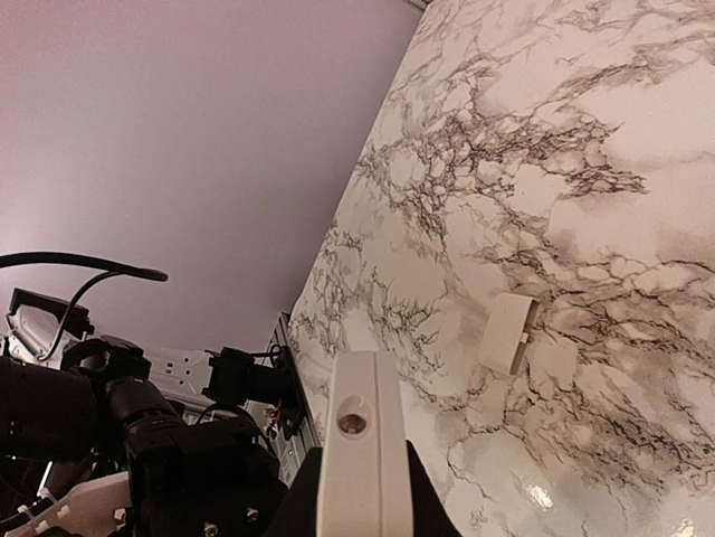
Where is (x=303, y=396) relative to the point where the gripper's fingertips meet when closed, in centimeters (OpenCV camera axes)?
(-7.1, 14.7, 46.6)

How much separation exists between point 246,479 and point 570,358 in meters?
0.191

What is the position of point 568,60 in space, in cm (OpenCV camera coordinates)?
(18.8, -17.6, 26.2)

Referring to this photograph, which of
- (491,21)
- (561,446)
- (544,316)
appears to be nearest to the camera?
(561,446)

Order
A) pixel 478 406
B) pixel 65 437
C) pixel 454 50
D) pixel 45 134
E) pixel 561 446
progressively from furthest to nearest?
pixel 45 134 → pixel 454 50 → pixel 478 406 → pixel 561 446 → pixel 65 437

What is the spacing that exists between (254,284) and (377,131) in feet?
1.253

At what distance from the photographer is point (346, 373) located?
0.280 ft

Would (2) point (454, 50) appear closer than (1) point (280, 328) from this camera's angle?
Yes

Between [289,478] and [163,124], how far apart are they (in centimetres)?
63.7

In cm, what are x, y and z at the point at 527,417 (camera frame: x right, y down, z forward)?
(11.4, 9.7, 21.5)

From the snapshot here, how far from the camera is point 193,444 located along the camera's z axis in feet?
0.463

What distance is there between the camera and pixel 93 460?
172 mm

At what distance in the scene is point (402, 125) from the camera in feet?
1.793

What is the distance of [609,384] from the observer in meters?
0.171

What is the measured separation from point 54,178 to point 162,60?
30.9cm

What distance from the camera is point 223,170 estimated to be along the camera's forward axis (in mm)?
680

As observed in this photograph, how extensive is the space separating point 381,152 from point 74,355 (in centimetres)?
50.3

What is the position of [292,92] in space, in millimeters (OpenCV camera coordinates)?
(-107, -326, 672)

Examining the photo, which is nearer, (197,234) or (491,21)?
(491,21)

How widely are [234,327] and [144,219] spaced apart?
0.288 metres

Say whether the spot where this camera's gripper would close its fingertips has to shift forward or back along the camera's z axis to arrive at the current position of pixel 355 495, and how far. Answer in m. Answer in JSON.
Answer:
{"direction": "back", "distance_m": 0.037}

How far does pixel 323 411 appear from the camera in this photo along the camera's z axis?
1.589 feet

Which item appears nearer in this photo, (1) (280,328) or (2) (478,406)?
(2) (478,406)

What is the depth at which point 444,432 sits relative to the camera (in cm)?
27.7

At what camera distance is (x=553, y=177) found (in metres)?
0.256

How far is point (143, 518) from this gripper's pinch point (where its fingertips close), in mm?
104

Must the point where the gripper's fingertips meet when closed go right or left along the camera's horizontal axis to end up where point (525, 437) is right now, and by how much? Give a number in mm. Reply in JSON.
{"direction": "right", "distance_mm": 109}
